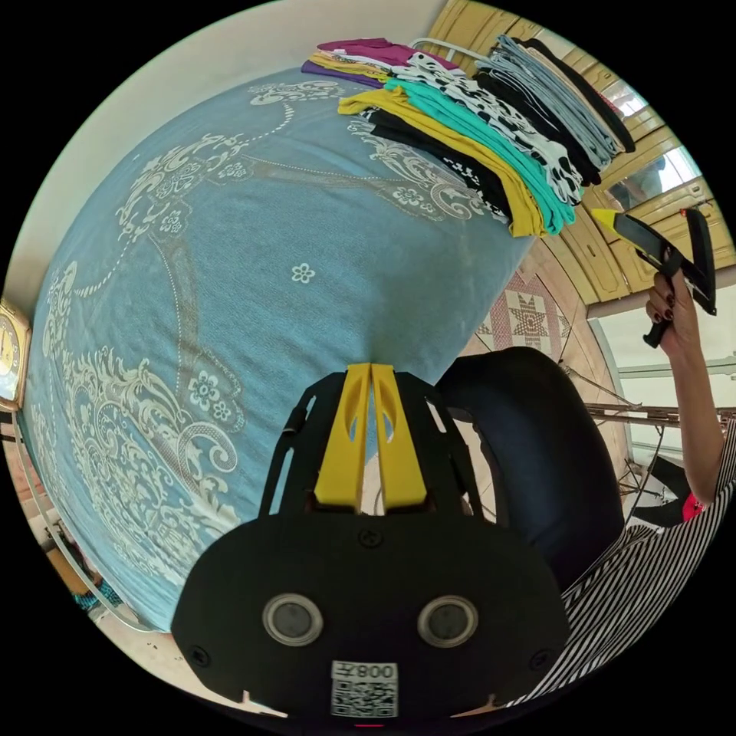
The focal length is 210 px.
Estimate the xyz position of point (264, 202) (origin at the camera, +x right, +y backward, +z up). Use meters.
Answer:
(-0.147, -0.219, 0.240)

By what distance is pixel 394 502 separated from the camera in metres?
0.062

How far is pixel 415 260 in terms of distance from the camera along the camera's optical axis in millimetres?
241

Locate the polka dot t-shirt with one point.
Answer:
(505, 122)

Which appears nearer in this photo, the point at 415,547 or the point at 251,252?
the point at 415,547

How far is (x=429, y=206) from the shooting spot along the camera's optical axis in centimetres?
25.0

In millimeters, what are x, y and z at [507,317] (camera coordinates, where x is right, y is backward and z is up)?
(709, -957, 295)

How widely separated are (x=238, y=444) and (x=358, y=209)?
32.5 centimetres

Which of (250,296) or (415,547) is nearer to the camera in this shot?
(415,547)

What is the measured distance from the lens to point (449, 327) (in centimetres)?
24.3

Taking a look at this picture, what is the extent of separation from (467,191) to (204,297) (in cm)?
42.9

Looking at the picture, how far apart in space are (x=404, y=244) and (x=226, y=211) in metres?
0.258

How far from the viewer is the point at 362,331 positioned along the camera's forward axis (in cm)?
22.8

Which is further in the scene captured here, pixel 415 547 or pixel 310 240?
pixel 310 240

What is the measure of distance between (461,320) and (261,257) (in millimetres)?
257

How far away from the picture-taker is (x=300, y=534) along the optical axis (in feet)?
0.152

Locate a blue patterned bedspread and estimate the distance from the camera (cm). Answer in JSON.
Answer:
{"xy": [254, 290], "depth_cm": 21.5}

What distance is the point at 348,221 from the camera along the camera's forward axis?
234 millimetres

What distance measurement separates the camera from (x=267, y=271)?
0.218 meters
